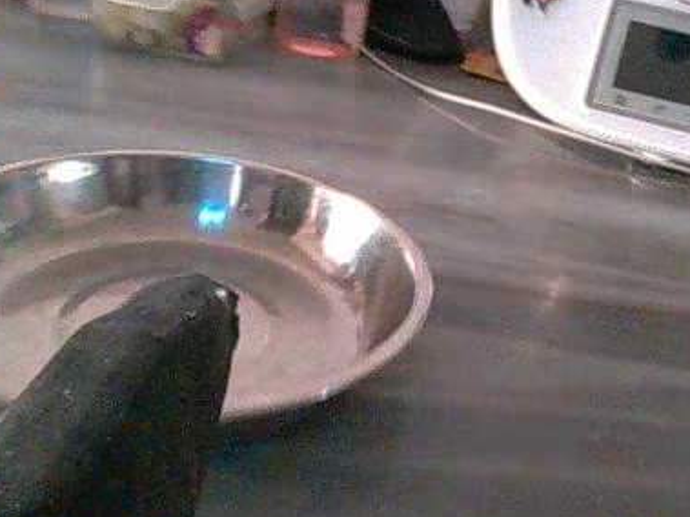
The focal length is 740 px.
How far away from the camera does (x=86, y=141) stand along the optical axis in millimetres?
371

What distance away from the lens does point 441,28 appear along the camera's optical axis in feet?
2.07

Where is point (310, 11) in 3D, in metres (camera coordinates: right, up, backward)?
(-0.027, 0.199, -0.597)

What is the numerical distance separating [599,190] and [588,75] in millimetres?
89

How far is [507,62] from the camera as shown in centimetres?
47.9

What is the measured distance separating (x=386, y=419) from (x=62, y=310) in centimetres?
10.3

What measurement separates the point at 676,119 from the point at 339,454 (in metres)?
0.36

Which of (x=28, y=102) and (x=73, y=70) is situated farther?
(x=73, y=70)

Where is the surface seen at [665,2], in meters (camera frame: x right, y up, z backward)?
(0.214, 0.171, -0.474)

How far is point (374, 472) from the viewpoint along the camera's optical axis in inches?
7.72

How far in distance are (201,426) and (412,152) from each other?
361mm

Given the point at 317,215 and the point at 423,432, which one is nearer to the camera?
the point at 423,432

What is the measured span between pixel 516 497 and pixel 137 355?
5.74 inches

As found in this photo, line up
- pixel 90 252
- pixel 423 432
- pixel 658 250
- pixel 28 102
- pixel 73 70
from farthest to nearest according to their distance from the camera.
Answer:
1. pixel 73 70
2. pixel 28 102
3. pixel 658 250
4. pixel 90 252
5. pixel 423 432

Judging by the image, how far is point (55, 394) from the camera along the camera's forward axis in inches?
2.70

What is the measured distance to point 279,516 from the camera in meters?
0.18

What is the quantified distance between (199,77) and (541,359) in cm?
33.3

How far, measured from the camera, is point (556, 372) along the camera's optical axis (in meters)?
0.25

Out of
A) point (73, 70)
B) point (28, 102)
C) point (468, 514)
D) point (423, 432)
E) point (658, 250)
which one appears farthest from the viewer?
point (73, 70)

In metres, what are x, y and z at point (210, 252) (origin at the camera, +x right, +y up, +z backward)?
(-0.047, 0.002, -0.263)

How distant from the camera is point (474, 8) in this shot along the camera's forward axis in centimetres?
66.4

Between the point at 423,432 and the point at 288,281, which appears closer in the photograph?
the point at 423,432

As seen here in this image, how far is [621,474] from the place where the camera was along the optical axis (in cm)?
20.5
